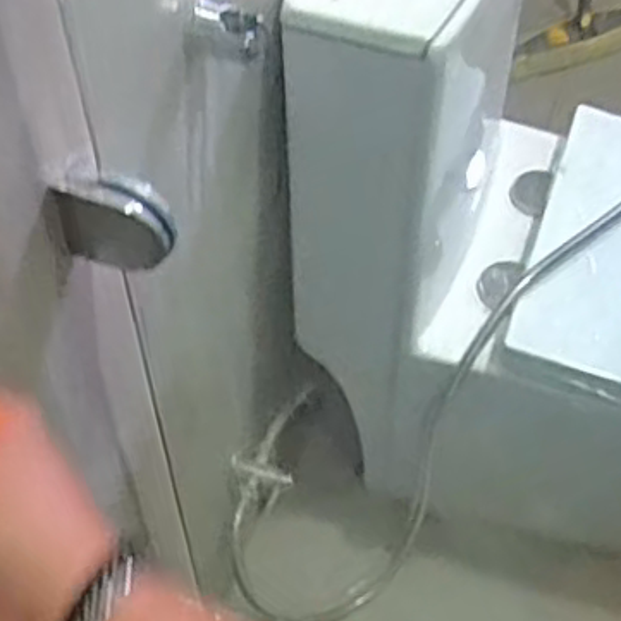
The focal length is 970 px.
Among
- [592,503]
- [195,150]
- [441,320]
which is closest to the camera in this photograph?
[195,150]

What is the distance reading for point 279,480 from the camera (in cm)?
101.6

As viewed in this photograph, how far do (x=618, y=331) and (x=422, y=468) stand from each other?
0.28 m

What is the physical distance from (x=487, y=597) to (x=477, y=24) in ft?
2.42

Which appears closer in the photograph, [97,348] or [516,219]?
[97,348]

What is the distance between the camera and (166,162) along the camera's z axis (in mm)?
650

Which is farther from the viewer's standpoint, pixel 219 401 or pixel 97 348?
pixel 219 401

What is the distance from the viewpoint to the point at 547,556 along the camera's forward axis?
1228 mm

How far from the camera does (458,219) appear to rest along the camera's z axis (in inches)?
41.56

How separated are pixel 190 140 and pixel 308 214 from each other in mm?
248

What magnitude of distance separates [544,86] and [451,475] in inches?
34.73

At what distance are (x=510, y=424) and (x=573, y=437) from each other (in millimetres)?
79

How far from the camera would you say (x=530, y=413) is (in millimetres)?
1170

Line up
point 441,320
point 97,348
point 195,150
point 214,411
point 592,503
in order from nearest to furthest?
point 97,348
point 195,150
point 214,411
point 441,320
point 592,503

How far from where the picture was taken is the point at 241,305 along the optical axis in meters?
0.93

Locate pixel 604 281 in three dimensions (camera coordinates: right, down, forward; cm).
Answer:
(29.8, -2.9, 97.8)

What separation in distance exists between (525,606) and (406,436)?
0.34 metres

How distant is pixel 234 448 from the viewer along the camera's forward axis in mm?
1042

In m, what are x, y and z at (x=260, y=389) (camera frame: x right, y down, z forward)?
(-0.053, 0.087, 1.060)

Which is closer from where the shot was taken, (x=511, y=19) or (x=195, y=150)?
(x=195, y=150)

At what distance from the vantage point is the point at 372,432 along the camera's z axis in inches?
44.63

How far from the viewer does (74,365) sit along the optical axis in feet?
1.94

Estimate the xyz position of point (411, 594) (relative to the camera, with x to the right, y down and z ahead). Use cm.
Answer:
(13.8, 38.7, 129.2)
